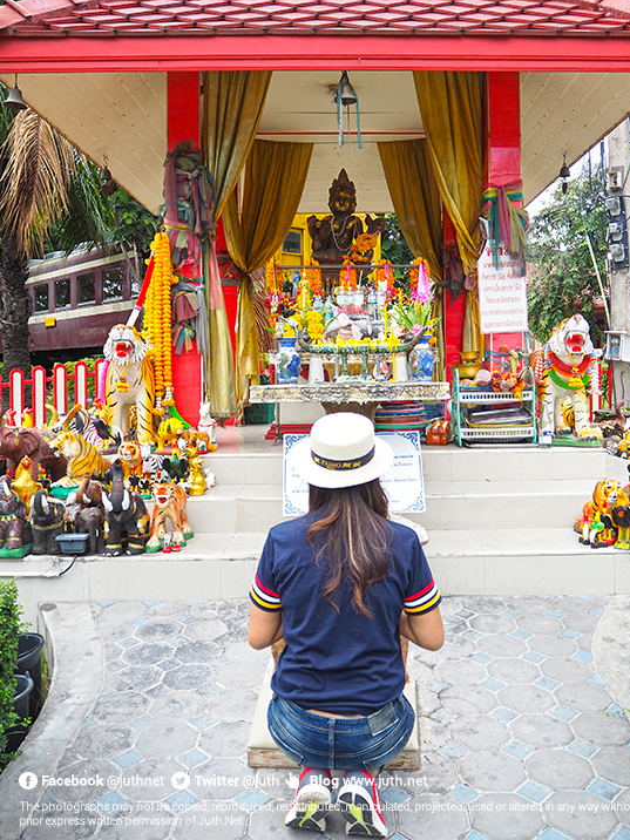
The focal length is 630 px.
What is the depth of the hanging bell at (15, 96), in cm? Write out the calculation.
Edge pixels: (15, 84), (24, 109)
True size ≈ 23.5 cm
Size in the image = √((24 − 15)² + (109 − 84)²) = 27 px
Depth = focal length × true size ÷ size in the image = 630 × 23.5 ÷ 27 = 548.3 cm
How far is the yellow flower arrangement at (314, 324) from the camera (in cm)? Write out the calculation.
Edge pixels: (312, 309), (317, 341)
True size ≈ 32.2 cm
Size in the image = √((317 − 312)² + (341 − 309)²) = 32 px
Depth = focal length × true size ÷ size in the image = 630 × 32.2 ÷ 32 = 633.9 cm
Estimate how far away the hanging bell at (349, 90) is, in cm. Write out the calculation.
Edge pixels: (342, 71), (352, 104)
True size ≈ 32.1 cm
Size in the image = √((352 − 342)² + (104 − 71)²) = 34 px
Depth = focal length × true size ÷ size in the image = 630 × 32.1 ÷ 34 = 594.8 cm
